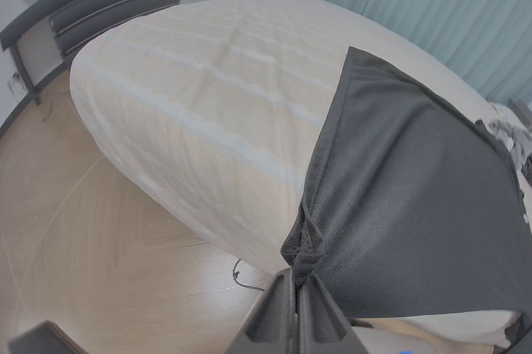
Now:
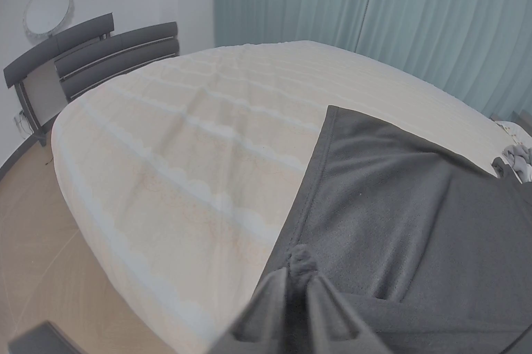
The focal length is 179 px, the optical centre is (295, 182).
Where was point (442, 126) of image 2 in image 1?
[435, 89]
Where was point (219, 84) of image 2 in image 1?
[248, 27]
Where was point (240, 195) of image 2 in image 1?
[287, 95]
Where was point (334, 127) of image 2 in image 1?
[347, 67]
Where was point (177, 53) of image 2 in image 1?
[177, 3]
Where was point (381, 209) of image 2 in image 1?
[381, 118]
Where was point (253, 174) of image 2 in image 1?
[293, 85]
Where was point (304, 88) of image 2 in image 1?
[320, 38]
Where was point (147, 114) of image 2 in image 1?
[190, 42]
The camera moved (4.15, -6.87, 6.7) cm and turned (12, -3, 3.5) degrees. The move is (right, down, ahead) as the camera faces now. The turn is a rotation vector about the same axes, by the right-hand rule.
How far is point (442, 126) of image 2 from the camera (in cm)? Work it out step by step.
Same point in image 1: (435, 89)
Lens distortion: too large to triangulate
Estimated depth ≈ 35.2 cm
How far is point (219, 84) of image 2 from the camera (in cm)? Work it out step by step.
Same point in image 1: (248, 27)
Lens distortion: too large to triangulate
Estimated depth ≈ 28.8 cm
